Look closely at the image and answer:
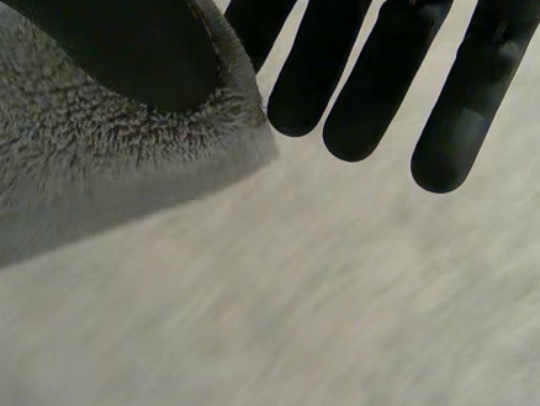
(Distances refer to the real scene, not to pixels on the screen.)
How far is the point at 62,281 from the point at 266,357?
217 mm

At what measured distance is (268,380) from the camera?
1.674ft

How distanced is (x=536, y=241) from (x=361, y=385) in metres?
0.26

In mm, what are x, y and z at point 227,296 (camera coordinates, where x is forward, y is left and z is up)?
(506, 43, -95)

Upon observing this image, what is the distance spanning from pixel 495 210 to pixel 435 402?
0.22m

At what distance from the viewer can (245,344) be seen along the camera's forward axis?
0.51 metres

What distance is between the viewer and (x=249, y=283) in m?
0.51

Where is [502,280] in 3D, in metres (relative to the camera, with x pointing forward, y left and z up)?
(0.541, -0.262, -0.088)

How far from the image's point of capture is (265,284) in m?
0.51

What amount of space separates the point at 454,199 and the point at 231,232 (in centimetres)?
25.0

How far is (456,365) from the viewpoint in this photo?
0.53 m

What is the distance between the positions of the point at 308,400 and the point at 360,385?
0.188 ft

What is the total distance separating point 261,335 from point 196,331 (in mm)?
67

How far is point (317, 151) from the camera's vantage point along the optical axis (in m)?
0.52

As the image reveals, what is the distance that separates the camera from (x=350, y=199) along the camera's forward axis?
52.3 centimetres

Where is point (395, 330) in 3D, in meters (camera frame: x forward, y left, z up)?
(0.526, -0.135, -0.137)

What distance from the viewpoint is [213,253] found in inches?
19.88

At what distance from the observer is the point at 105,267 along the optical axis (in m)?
0.49
